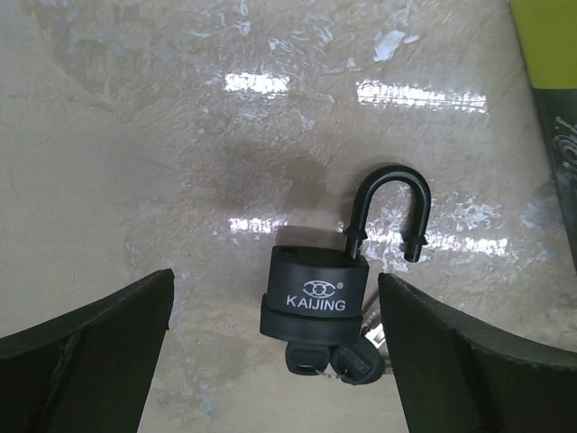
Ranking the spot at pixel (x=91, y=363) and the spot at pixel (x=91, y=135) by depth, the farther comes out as the spot at pixel (x=91, y=135).
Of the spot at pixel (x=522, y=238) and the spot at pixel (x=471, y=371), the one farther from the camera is the spot at pixel (x=522, y=238).
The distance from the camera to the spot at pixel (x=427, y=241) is 198 mm.
